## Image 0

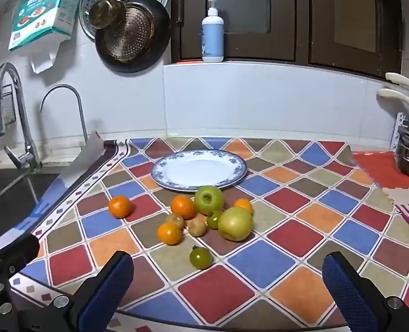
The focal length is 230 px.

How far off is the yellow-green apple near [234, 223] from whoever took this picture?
31.0 centimetres

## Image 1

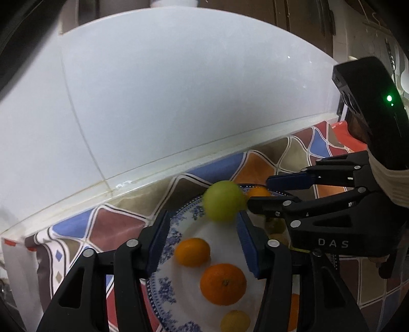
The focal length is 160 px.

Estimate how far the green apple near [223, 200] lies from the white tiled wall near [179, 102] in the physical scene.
11.9 centimetres

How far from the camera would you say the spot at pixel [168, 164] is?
20.4 centimetres

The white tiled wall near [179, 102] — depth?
16.6 centimetres

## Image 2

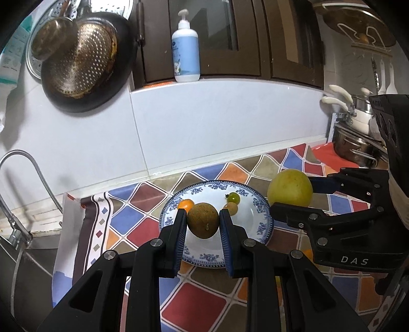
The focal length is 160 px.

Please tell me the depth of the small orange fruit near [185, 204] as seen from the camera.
30.4 centimetres

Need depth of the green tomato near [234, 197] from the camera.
31.7 centimetres

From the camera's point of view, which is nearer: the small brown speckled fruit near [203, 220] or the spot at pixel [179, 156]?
the small brown speckled fruit near [203, 220]

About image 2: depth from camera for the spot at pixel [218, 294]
17.4 centimetres

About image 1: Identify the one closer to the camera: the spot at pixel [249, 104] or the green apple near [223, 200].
the green apple near [223, 200]

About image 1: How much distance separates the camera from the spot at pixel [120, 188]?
18.1 centimetres

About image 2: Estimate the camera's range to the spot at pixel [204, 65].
34.4 centimetres

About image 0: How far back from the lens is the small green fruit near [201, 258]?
27.5 centimetres

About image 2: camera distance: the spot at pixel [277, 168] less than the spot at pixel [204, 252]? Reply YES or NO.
NO

